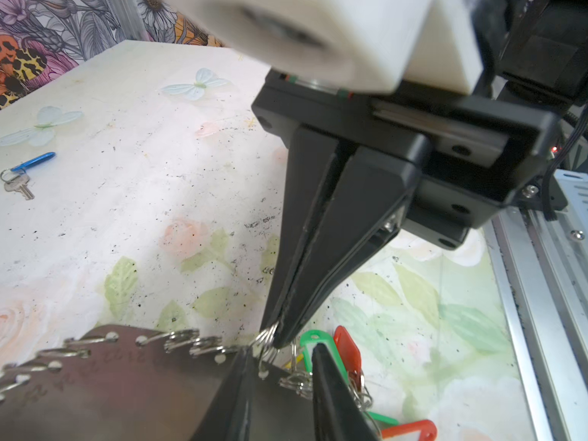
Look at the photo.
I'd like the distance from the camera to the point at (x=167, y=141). Approximately 347 mm.
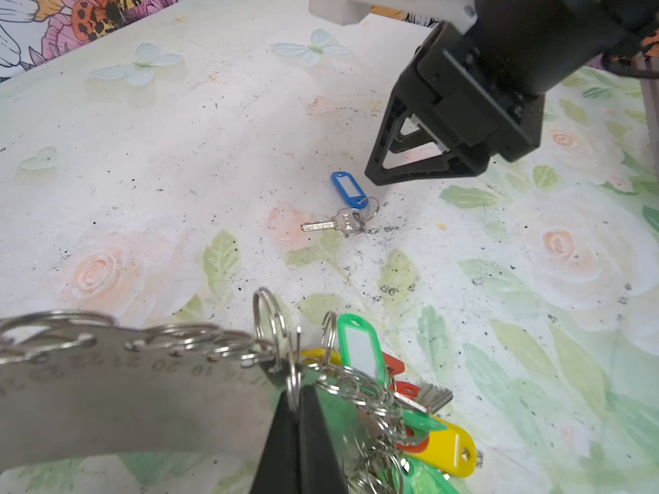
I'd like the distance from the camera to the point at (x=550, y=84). Approximately 158 mm.
